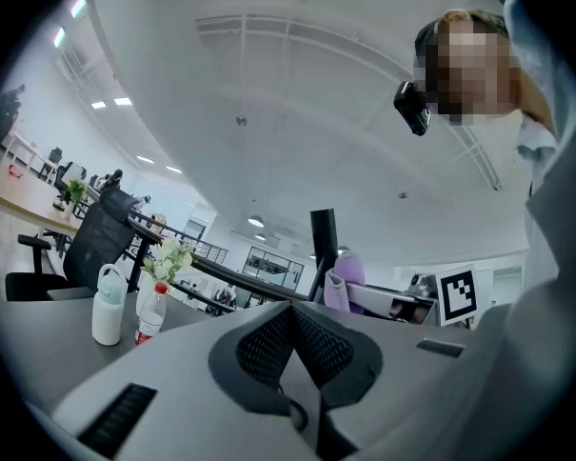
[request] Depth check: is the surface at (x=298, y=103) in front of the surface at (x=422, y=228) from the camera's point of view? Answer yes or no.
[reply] Yes
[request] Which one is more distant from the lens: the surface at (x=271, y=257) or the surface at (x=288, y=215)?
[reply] The surface at (x=271, y=257)
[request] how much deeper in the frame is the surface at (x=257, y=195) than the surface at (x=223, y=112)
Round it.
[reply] Roughly 2.6 metres
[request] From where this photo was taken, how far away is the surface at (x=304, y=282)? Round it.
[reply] Roughly 7.2 metres
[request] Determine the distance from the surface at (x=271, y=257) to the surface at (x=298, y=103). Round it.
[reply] Roughly 6.5 metres
